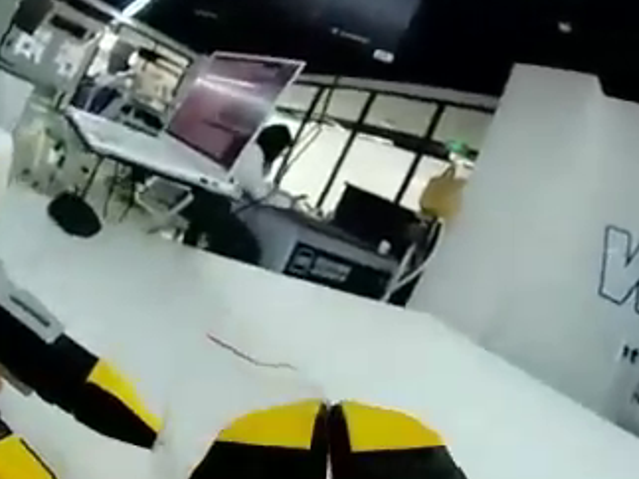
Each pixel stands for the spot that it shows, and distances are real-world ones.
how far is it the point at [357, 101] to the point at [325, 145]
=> 63.8 cm
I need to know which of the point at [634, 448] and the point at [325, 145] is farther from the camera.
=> The point at [325, 145]
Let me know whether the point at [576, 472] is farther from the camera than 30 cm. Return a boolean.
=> True
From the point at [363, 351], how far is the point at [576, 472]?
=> 38.2 cm
